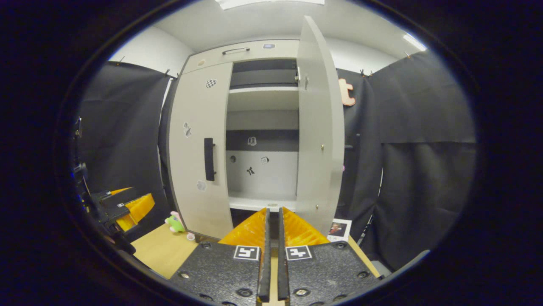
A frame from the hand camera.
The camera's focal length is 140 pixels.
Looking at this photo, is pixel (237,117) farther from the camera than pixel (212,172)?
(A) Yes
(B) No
A

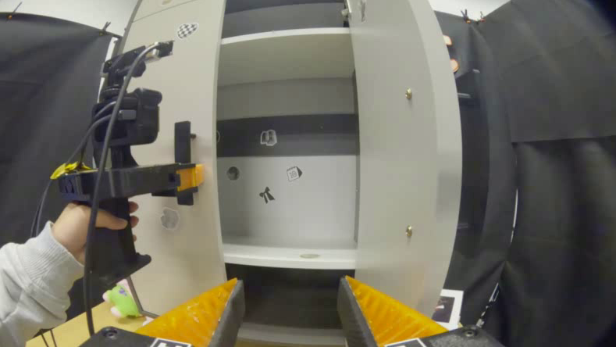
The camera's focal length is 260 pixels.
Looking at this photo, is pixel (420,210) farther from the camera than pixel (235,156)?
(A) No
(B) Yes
A

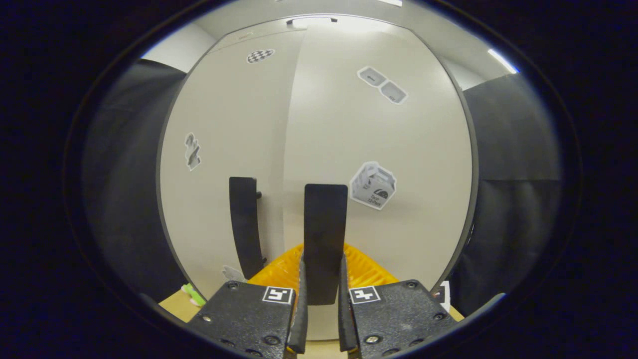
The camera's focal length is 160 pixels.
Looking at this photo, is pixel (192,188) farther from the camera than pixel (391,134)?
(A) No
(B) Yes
B

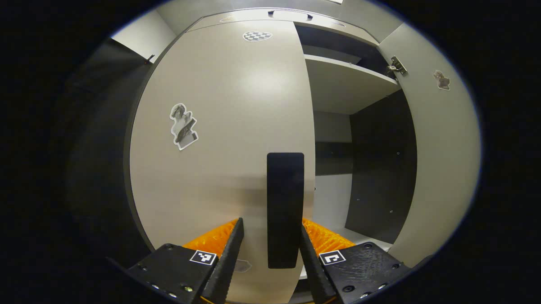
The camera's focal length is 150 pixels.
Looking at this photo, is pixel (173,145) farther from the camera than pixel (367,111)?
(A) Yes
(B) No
B

